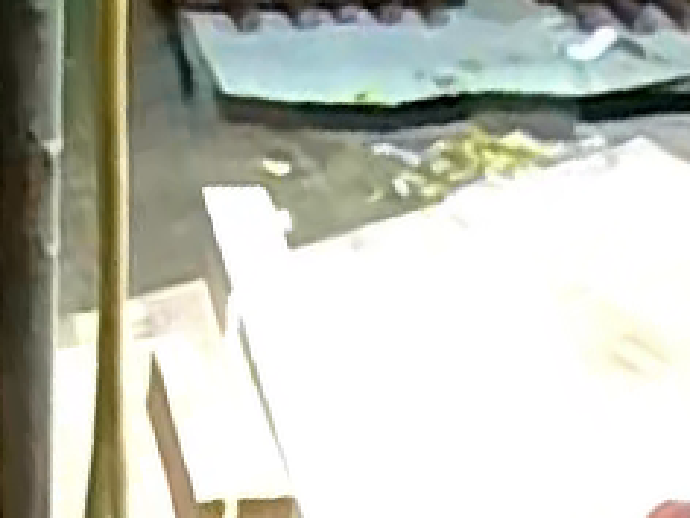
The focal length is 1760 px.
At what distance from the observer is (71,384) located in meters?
1.116

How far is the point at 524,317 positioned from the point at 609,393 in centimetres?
8.7

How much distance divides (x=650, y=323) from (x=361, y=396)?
20.0cm

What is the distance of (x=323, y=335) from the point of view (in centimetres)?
123.8

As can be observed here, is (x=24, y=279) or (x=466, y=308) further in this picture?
(x=466, y=308)

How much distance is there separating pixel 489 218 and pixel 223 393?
314 millimetres

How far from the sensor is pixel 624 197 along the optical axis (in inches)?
52.91

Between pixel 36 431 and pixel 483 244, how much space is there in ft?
2.078

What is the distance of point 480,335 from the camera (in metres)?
1.256

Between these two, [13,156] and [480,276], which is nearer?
[13,156]

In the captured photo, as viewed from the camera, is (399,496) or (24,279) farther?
(399,496)

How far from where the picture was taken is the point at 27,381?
2.276ft

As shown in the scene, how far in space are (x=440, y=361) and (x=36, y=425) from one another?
22.67 inches

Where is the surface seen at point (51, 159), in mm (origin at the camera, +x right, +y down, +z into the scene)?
(-110, -37, 652)

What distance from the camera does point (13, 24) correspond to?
0.636 metres

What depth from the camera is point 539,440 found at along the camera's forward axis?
119.7 cm

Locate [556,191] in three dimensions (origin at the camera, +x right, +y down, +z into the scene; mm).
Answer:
(158, -52, 1372)

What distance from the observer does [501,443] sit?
120.5 centimetres

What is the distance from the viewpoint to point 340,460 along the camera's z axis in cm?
120.5

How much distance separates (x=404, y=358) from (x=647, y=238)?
0.198 metres

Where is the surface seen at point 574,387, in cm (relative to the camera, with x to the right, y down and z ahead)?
(15.1, 8.6, 122.3)
